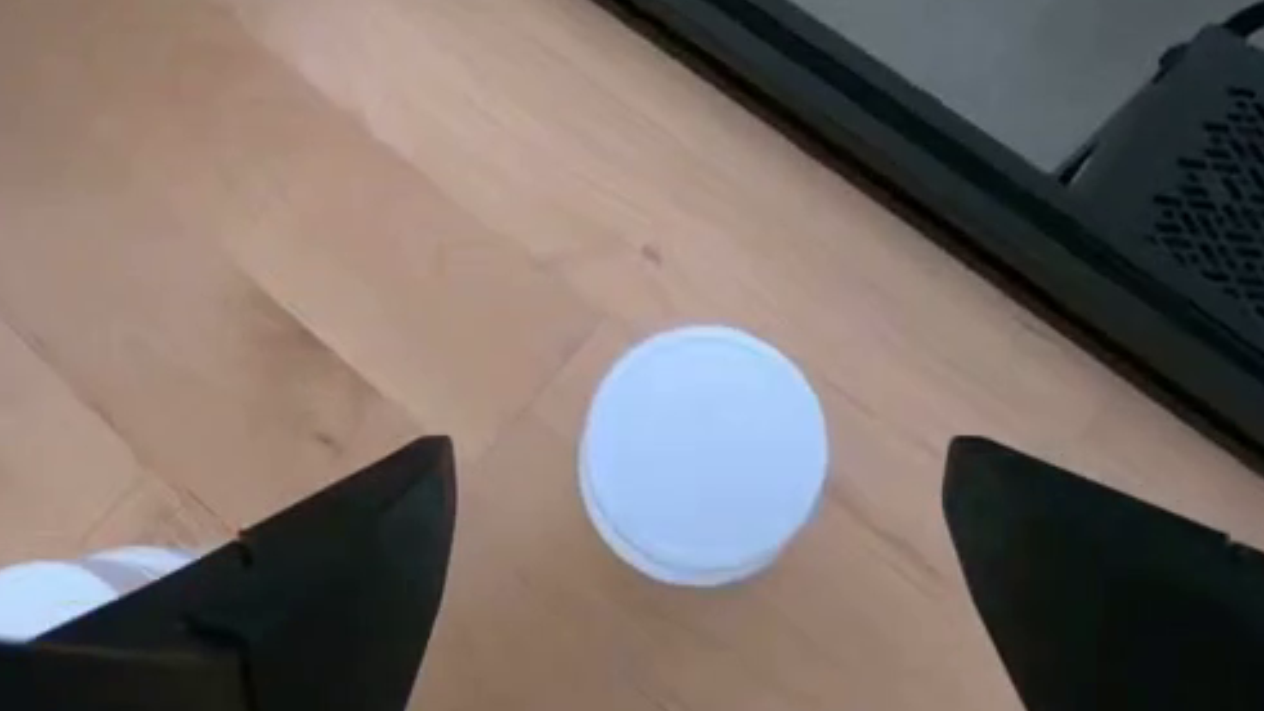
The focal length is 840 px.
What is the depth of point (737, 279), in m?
0.200
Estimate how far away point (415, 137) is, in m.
0.212
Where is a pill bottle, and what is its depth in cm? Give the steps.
Pixel: (706, 452)
Edges: (644, 574), (760, 341)
Apparent span = √((760 − 644)² + (574 − 341)²) = 260 px
Actual span ≈ 3.8 cm
Distance = focal length × actual span ÷ apparent span = 840 × 3.8 ÷ 260 = 12.3 cm
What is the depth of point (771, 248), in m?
0.202
